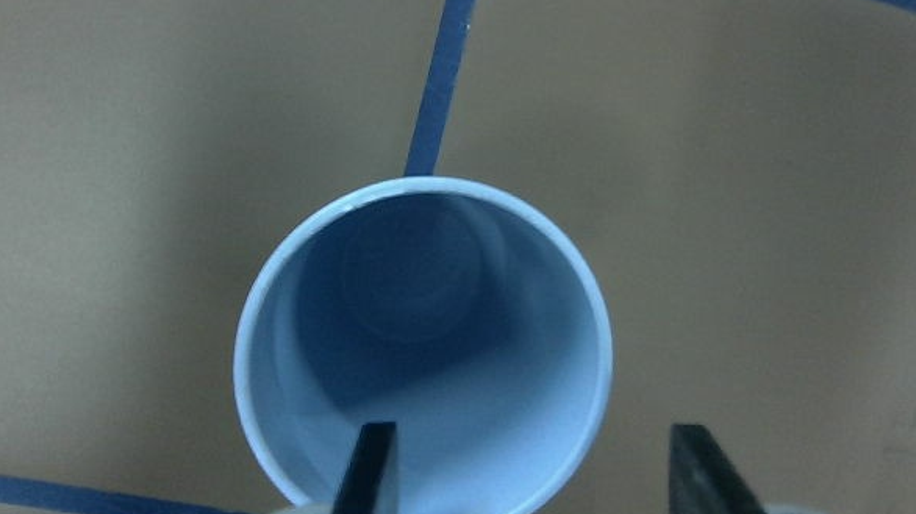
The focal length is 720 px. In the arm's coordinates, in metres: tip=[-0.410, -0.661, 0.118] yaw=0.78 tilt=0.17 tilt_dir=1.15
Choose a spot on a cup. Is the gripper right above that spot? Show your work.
Cup: at (427, 305)
Where the gripper would land: (510, 424)
Gap right in the image ~ -0.014 m
Gap up in the image ~ 0.017 m
Image right, in the arm's axes = (cos(yaw), sin(yaw)) = (cos(0.78), sin(0.78)) = (0.711, 0.703)
Image up, in the arm's axes = (-sin(yaw), cos(yaw)) = (-0.703, 0.711)
Move = gap right * image right + gap up * image up = -0.014 * (0.711, 0.703) + 0.017 * (-0.703, 0.711) = (-0.022, 0.002) m
Target = tip + move = (-0.410, -0.661) + (-0.022, 0.002) = (-0.432, -0.659) m
Distance to move = sqrt((-0.022)**2 + 0.002**2) = 0.022 m
Lined up (within 0.02 m)? 0.022 >= 0.02, so no
